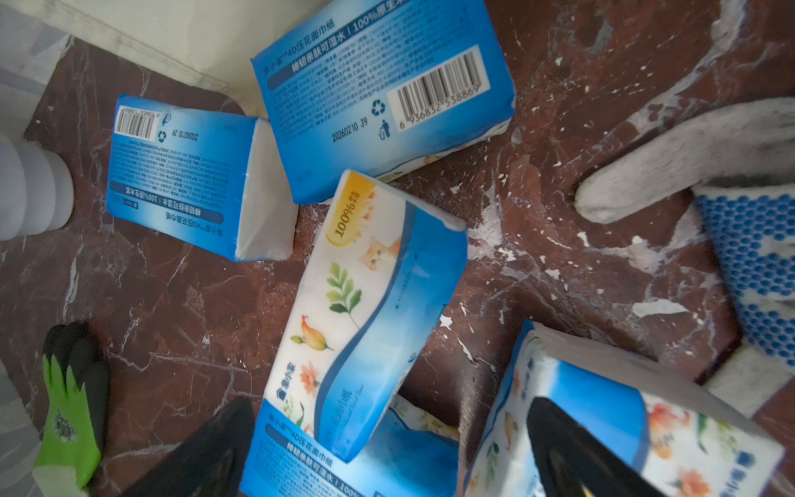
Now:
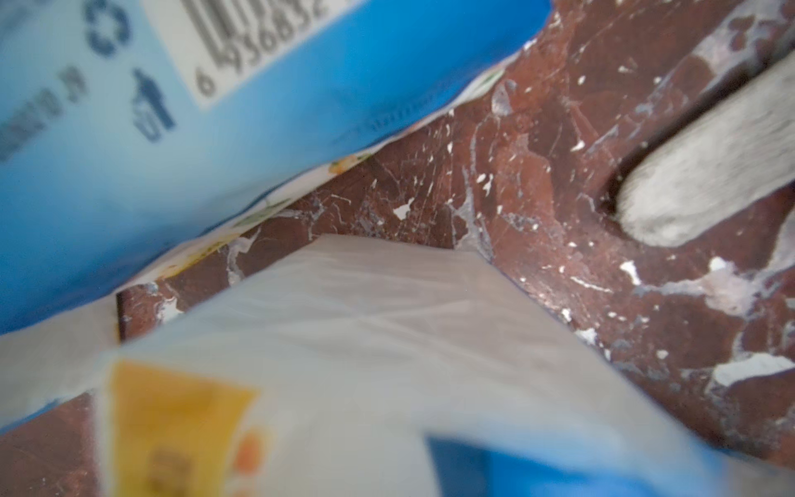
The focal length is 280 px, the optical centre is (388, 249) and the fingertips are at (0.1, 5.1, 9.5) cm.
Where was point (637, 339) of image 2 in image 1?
[585, 280]
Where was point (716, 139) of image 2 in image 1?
[634, 167]
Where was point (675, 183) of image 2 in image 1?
[610, 188]
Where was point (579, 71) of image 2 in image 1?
[561, 124]
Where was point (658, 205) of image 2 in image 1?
[598, 200]
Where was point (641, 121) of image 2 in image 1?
[594, 153]
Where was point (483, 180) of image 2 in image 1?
[501, 177]
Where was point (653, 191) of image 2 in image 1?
[595, 191]
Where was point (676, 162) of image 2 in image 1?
[610, 177]
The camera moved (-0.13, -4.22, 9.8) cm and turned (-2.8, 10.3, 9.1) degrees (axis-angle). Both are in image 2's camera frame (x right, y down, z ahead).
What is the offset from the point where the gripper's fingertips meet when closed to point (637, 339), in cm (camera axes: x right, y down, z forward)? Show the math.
Match in image 1: (585, 280)
Lens distortion: small
Without the rotation = (585, 280) rotated by (2.8, -10.3, -9.1) degrees = (519, 239)
Disparity in x = 519 - 637 = -118 px
Pixels from centre = 519 - 388 = 131 px
Depth = (focal length * move right - pixels from centre * move ahead) / disparity = (280 * (-0.13) - 131 * 9.8) / (-118) = (-36.4 - 1283.8) / (-118) = -1320.2 / (-118) = 11.2 cm
Right of the camera: about 10.0 cm
Down from the camera: about 3.4 cm
From the fingertips = (right, down, depth) - fingertips = (10.0, 3.4, 11.2) - (0.1, 5.1, 9.5) = (9.9, -1.7, 1.7) cm
Is that point where the fingertips would close? no
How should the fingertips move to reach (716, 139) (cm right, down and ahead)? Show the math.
Match in image 1: (634, 167)
Lens distortion: small
Without the rotation = (634, 167) rotated by (2.8, -10.3, -9.1) degrees = (545, 132)
Disparity in x = 545 - 716 = -171 px
Pixels from centre = 545 - 388 = 157 px
Depth = (focal length * move right - pixels from centre * move ahead) / disparity = (280 * (-0.13) - 157 * 9.8) / (-171) = (-36.4 - 1538.6) / (-171) = -1575 / (-171) = 9.2 cm
Right of the camera: about 10.9 cm
Down from the camera: about -3.4 cm
From the fingertips = (right, down, depth) - fingertips = (10.9, -3.4, 9.2) - (0.1, 5.1, 9.5) = (10.8, -8.5, -0.3) cm
Is that point where the fingertips would close? no
